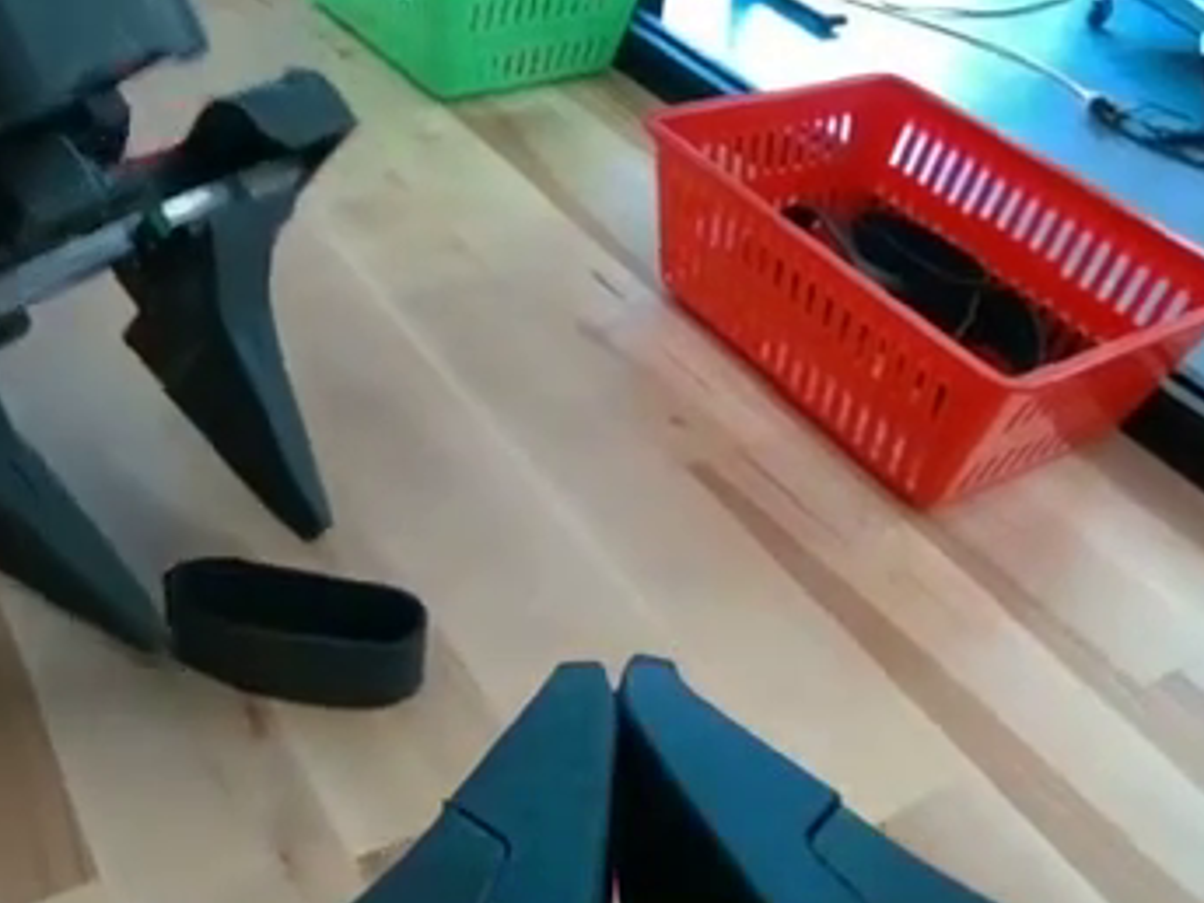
> What does the red basket at pixel (950, 425) measure across?
About 16 centimetres
> Estimate the distance between the camera and the red basket at pixel (950, 425).
About 29 centimetres
